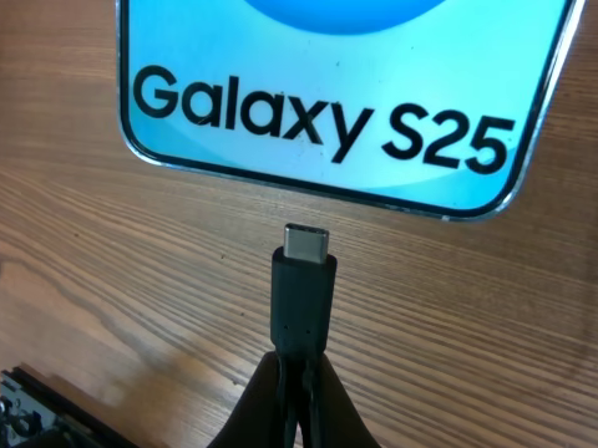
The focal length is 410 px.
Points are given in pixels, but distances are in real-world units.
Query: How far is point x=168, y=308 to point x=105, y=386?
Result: 12.5 cm
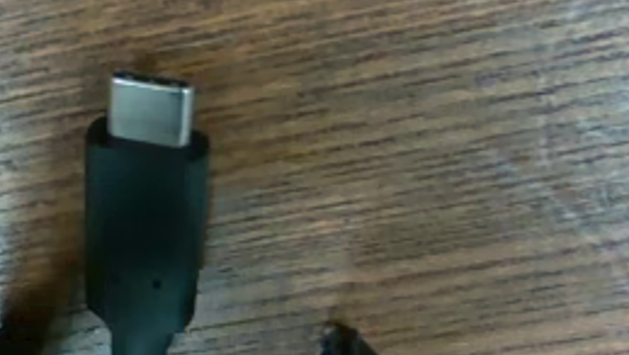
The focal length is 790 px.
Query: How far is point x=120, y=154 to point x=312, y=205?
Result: 2.2 cm
